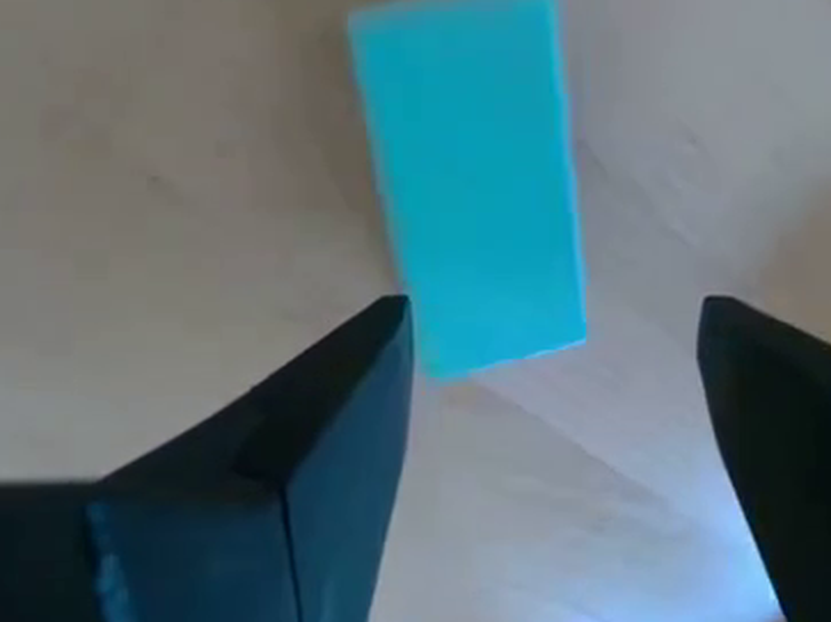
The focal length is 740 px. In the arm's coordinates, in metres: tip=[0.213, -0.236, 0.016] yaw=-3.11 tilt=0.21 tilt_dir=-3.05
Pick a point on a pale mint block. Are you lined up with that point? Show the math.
Pale mint block: at (465, 174)
Going straight down, the gripper lands at: (504, 283)
Gap right in the picture ≈ -0.006 m
Gap up in the picture ≈ 0.020 m
Picture right, in the arm's axes = (cos(yaw), sin(yaw)) = (cos(-3.11), sin(-3.11)) = (-1.000, -0.032)
Picture up, in the arm's axes = (-sin(yaw), cos(yaw)) = (0.032, -1.000)
Move = gap right × picture right + gap up × picture up = -0.006 × (-1.000, -0.032) + 0.020 × (0.032, -1.000) = (0.007, -0.020) m
Goal = tip + move = (0.213, -0.236) + (0.007, -0.020) = (0.220, -0.256) m
Length of the move = √(0.007² + (-0.020)²) = 0.021 m
Lined up (within 0.02 m)? 0.021 ≥ 0.02, so no
